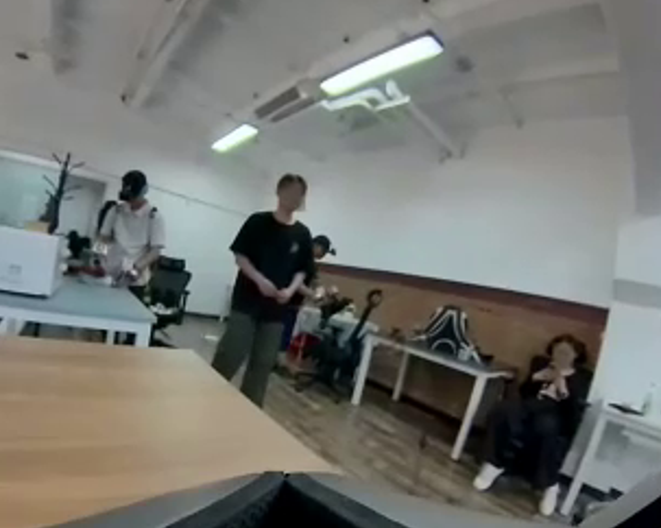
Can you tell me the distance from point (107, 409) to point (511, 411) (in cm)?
241.2

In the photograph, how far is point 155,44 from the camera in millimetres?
2963

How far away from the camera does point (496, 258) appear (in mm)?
3046

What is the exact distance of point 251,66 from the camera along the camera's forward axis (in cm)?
350.3

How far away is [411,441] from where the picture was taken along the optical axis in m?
2.417

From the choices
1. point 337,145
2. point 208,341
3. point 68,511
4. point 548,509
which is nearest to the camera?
point 68,511

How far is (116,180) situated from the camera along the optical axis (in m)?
4.416

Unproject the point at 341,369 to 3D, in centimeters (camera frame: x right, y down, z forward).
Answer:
(12.9, 107.6, 326.9)

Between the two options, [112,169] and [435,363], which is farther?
[112,169]

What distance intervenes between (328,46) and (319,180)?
7.019ft

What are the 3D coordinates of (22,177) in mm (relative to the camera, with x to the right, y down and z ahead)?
(-4552, -1504, 3725)

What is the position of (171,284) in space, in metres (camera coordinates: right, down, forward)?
(-1.641, 0.187, 3.159)

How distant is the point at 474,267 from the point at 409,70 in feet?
6.332

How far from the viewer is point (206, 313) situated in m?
5.468

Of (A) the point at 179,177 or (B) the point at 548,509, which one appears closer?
(B) the point at 548,509

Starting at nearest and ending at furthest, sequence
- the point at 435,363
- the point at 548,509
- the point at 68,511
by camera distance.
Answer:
1. the point at 68,511
2. the point at 548,509
3. the point at 435,363

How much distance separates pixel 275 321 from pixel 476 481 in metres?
1.771

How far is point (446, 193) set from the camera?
3532 millimetres

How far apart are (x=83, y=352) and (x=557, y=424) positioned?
2635mm

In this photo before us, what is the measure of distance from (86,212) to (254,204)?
9.403 feet

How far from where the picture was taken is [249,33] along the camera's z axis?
2971 mm

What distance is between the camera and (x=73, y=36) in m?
2.914

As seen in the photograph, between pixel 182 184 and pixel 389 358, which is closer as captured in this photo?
pixel 389 358
